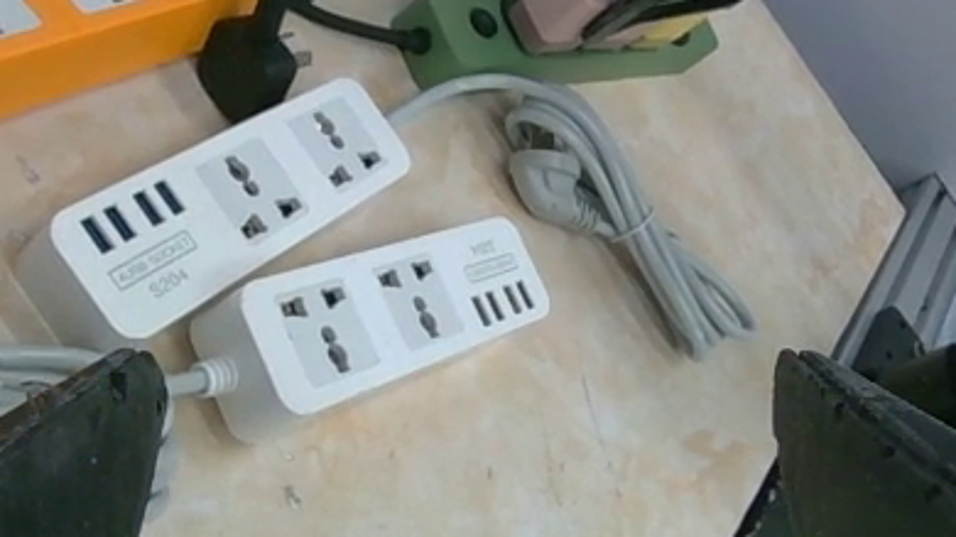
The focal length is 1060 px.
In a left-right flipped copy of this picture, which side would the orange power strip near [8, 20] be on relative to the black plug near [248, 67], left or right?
right
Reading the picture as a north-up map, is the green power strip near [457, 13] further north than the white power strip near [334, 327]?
yes
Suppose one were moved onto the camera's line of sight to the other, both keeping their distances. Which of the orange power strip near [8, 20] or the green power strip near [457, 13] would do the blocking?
the orange power strip
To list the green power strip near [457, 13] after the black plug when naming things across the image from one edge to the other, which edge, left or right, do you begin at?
left
